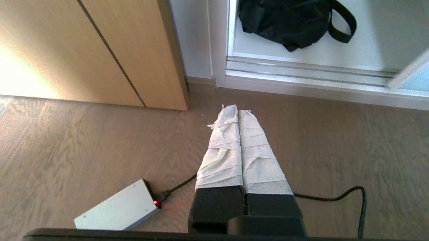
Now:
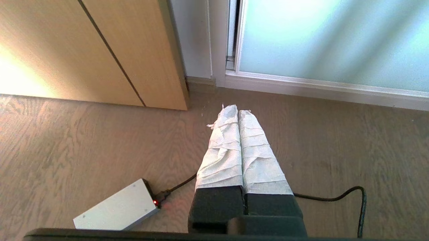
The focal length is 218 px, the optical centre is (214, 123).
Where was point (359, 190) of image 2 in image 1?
[359, 190]
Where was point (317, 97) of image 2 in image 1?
[317, 97]
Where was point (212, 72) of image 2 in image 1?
[212, 72]
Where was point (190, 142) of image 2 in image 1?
[190, 142]
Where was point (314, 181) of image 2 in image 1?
[314, 181]
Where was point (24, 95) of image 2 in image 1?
[25, 96]
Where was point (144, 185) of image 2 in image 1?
[144, 186]
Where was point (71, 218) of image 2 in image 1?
[72, 218]
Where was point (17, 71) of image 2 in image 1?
[18, 72]
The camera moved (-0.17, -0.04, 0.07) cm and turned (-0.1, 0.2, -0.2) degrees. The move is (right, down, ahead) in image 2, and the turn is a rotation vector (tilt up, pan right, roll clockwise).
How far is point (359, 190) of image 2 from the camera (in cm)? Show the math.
Same point in image 1: (359, 190)
Lens distortion: small
With the camera's turn undone = (359, 190) rotated by (0.1, -0.2, 0.2) degrees = (358, 190)
Shift in x = 358 - 359 = -1 px, too small to triangulate
Depth ~ 68.8 cm
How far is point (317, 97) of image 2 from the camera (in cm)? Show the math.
Same point in image 1: (317, 97)
Lens distortion: small
With the camera's turn undone = (317, 97) rotated by (0.1, -0.2, 0.2) degrees = (316, 97)
Shift in x = 316 - 317 = -1 px, too small to triangulate
Depth ~ 84.1 cm
